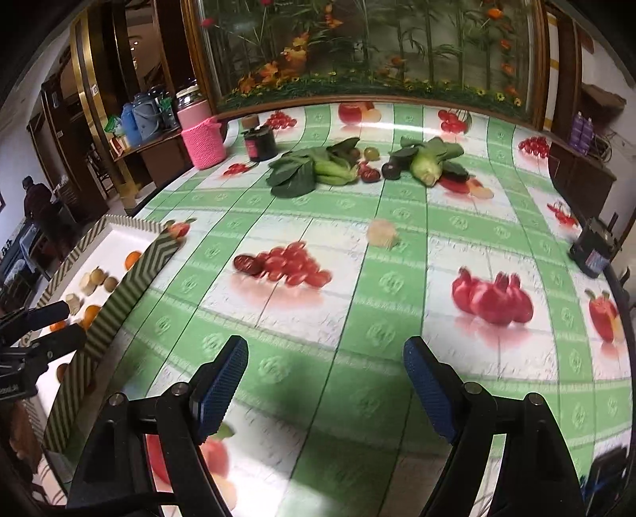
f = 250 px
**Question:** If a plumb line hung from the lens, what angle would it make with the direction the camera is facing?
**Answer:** 45 deg.

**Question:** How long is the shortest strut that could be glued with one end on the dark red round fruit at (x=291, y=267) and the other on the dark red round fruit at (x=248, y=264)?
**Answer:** 22 mm.

